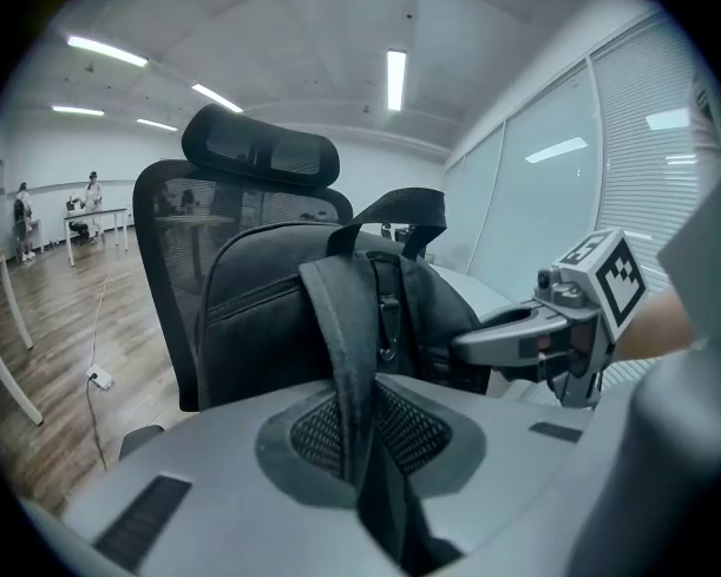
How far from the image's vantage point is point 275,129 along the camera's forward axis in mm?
325

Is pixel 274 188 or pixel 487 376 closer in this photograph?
pixel 487 376

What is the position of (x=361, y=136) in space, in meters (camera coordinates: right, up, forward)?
(0.023, 3.089, 2.944)

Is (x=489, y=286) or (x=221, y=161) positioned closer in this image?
(x=221, y=161)

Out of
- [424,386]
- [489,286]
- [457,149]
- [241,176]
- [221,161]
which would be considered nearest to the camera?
[424,386]

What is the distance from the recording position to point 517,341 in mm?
110

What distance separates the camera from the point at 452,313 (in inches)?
6.23

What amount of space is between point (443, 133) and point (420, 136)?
0.42 m

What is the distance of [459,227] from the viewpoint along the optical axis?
6.375 feet

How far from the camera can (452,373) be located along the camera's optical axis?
0.15m

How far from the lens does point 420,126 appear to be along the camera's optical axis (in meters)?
2.49

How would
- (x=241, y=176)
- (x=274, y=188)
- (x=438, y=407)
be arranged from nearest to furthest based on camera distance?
(x=438, y=407), (x=241, y=176), (x=274, y=188)

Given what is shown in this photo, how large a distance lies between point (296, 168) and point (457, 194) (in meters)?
2.61

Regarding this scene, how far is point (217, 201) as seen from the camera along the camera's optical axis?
283 mm

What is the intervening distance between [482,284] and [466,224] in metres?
0.96

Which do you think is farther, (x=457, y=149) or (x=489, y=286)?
(x=457, y=149)

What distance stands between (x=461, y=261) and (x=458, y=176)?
154.5 centimetres

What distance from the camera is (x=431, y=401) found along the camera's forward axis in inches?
2.69

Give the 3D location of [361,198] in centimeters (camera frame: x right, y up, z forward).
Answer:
(2.5, 189.6, 351.1)

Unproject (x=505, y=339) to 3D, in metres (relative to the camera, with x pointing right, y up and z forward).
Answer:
(0.116, -0.041, 0.117)

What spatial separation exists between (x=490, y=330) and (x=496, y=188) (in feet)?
6.00

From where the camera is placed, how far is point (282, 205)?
1.285 ft

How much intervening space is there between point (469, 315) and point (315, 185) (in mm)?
446
